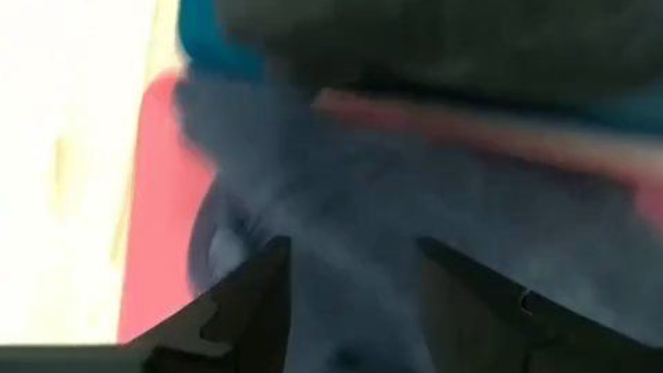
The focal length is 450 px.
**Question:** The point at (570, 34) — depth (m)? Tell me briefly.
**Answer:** The point at (570, 34) has a depth from the camera of 0.138 m.

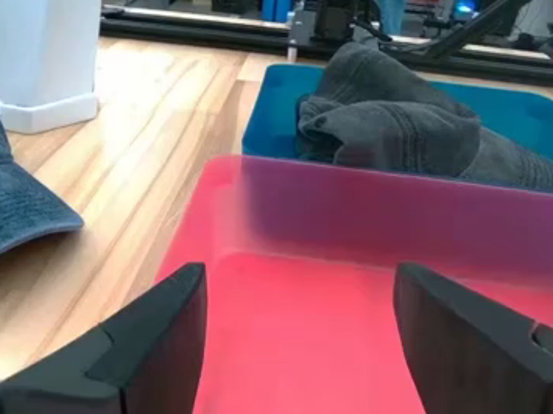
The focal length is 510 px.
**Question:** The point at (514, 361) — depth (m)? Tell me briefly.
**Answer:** The point at (514, 361) has a depth from the camera of 0.067 m.

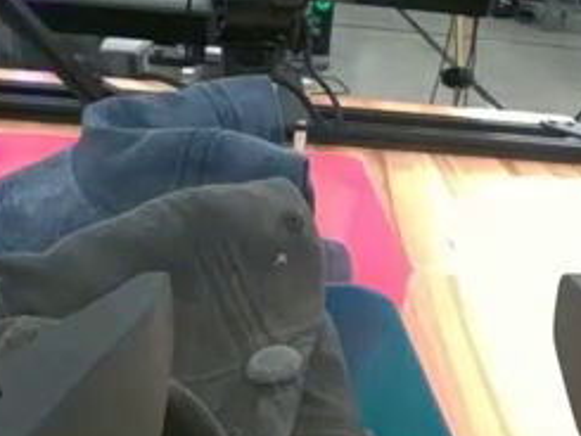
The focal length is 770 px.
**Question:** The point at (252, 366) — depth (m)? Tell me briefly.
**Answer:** The point at (252, 366) has a depth from the camera of 0.253 m.

